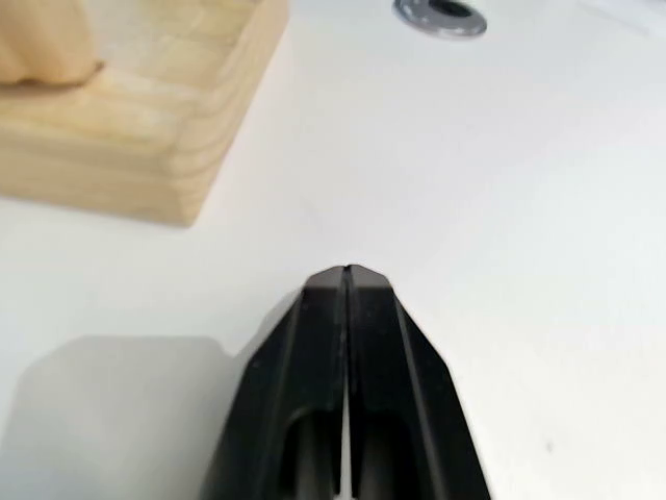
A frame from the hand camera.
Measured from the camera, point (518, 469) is 8 cm away.
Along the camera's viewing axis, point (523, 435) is 8 cm out.
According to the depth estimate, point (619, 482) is 8 cm from the camera.
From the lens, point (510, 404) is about 9 cm away.
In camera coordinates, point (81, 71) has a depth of 10 cm.
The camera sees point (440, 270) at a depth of 10 cm.
